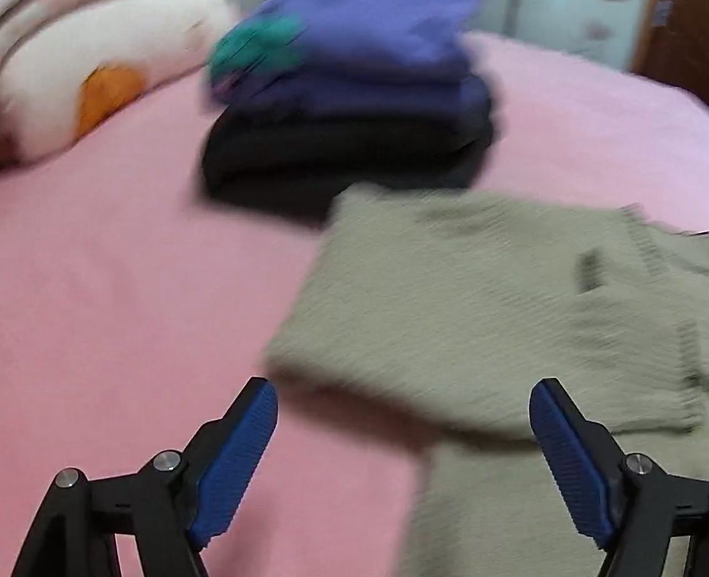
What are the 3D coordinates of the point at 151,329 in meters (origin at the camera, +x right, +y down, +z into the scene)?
(-0.141, 0.028, 0.239)

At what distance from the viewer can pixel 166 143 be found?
0.426m

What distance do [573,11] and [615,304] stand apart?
6.681ft

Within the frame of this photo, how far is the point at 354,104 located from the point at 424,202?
0.300 feet

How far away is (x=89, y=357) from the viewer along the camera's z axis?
8.62 inches

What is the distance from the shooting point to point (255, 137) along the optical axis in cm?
28.3

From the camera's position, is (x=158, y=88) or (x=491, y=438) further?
(x=158, y=88)

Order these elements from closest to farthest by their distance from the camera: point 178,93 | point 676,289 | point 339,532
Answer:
point 339,532 < point 676,289 < point 178,93

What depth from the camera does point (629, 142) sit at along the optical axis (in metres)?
0.477

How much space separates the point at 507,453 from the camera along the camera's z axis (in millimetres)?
172

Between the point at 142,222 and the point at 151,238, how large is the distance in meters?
0.030

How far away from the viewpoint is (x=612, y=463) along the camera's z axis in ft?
0.208

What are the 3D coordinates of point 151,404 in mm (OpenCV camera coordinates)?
(-123, 69, 201)

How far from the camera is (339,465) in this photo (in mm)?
182

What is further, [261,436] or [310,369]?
[310,369]

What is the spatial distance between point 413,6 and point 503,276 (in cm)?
23.9

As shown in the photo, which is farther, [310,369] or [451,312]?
[451,312]

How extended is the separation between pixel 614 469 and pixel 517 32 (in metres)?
2.192

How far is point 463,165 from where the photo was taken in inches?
12.40

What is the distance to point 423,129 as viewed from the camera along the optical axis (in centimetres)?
27.2

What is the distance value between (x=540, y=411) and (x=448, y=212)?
200 mm

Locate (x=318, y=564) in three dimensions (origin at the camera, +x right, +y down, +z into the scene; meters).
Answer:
(-0.021, 0.129, 0.148)

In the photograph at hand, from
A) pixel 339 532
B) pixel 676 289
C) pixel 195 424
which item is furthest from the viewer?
pixel 676 289
